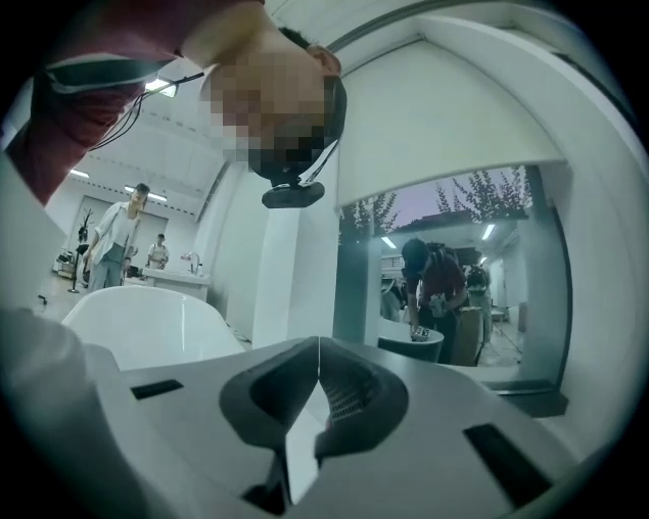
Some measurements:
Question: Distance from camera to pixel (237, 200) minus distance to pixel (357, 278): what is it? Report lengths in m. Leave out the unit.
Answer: 0.876

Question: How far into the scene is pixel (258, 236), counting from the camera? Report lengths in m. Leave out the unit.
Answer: 1.010

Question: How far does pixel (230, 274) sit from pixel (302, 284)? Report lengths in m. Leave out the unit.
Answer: 1.068

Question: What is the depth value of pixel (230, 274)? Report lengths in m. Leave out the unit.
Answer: 1.197

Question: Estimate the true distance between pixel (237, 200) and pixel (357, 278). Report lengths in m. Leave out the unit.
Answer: 1.669

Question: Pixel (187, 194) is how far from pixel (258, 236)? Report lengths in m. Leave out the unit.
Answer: 3.601

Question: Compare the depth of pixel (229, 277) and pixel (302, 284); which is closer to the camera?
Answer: pixel (302, 284)

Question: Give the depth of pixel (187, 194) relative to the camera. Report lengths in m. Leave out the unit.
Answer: 2.793

